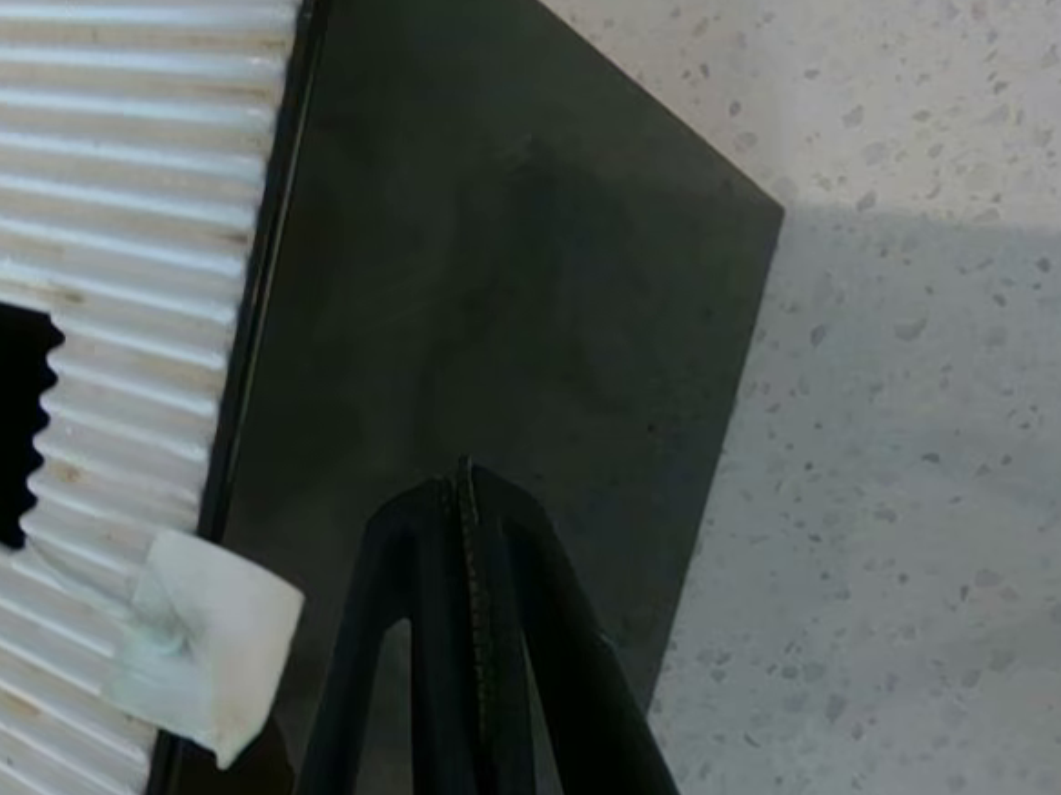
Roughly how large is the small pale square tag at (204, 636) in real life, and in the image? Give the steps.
Actual span: about 2.1 cm
Endpoints: (163, 730), (240, 558)
Span in pixels = sqrt((240 - 163)^2 + (730 - 558)^2) = 188 px
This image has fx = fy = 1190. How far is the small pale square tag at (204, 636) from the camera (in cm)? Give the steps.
Distance from the camera = focal length * actual span / span in pixels = 1190 * 2.1 / 188 = 13.3 cm
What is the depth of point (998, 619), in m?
0.219
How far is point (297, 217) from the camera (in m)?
0.124
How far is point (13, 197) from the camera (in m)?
0.145
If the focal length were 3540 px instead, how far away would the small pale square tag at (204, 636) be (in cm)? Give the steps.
Distance from the camera = focal length * actual span / span in pixels = 3540 * 2.1 / 188 = 39.5 cm
